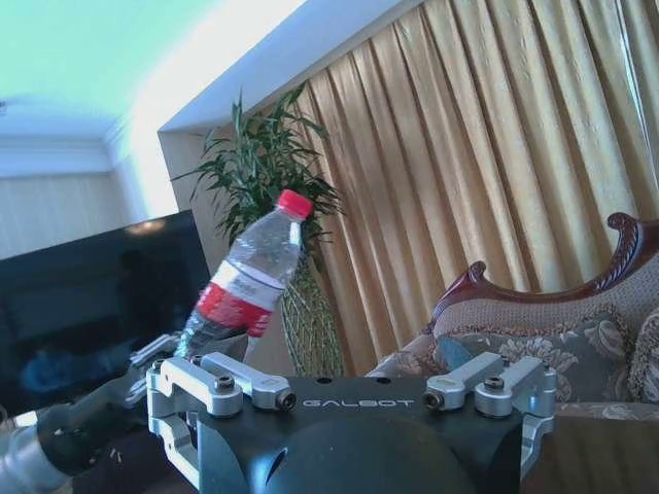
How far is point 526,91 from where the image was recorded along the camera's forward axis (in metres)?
2.05

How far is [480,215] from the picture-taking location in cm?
229.8

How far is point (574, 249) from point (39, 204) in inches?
141.96

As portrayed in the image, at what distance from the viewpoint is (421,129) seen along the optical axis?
2430 mm

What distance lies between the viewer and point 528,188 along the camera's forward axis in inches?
82.56

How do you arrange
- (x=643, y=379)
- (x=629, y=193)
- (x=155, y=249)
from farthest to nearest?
(x=155, y=249), (x=629, y=193), (x=643, y=379)

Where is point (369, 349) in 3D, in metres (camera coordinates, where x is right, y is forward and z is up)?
(0.322, 2.952, -0.732)

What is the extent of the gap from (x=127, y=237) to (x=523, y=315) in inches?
88.11

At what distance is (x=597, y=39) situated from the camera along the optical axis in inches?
71.80

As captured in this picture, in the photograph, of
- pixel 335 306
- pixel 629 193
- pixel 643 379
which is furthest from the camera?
pixel 335 306

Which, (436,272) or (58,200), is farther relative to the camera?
(58,200)

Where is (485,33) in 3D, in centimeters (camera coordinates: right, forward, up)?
(84.3, 210.4, 113.9)

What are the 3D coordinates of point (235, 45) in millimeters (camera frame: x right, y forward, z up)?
(-486, 2166, 1104)

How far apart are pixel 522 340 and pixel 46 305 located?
8.393 ft

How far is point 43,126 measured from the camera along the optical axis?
2843 millimetres

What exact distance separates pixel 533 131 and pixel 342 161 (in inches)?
47.96

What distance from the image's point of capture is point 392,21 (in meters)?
2.40

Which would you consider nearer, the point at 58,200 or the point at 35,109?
the point at 35,109

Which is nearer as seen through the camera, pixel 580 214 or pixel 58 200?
pixel 580 214

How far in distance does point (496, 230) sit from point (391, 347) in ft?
3.51

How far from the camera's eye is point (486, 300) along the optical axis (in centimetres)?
178.7

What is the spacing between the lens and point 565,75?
191.9 centimetres

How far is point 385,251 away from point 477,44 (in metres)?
1.32
